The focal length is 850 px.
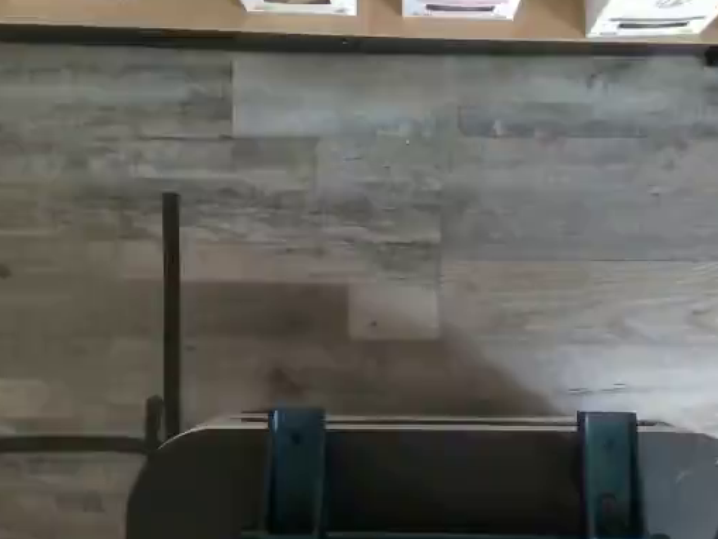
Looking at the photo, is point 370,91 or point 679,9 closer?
point 679,9

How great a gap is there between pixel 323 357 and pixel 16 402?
0.36 m

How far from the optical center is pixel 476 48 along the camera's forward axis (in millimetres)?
988

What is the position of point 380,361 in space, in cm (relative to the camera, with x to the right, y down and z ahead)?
(2.5, 10.8, 98.9)

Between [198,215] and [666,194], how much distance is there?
1.789 ft

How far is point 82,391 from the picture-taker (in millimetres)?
1011

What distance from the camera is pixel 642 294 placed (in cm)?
97.4

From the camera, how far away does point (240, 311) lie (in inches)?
39.45

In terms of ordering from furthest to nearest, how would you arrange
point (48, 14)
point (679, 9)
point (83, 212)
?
point (83, 212) → point (48, 14) → point (679, 9)

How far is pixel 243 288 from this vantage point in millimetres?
1003

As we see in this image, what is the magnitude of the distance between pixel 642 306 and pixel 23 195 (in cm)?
73.4

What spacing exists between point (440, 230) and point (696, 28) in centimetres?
34.3

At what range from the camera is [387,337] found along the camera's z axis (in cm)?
98.9

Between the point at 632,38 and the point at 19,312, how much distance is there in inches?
29.90

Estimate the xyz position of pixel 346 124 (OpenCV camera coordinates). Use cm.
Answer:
(-1.5, -16.9, 100.4)

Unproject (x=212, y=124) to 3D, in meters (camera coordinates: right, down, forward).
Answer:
(-0.171, -0.169, 1.012)

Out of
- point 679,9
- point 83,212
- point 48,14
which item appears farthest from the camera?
point 83,212

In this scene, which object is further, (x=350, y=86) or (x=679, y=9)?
(x=350, y=86)

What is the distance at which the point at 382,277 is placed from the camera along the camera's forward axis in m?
0.99

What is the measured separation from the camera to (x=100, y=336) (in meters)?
1.01

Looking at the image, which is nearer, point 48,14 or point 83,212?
point 48,14

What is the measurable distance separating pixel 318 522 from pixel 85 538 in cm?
52.2

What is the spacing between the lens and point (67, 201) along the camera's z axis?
1019mm
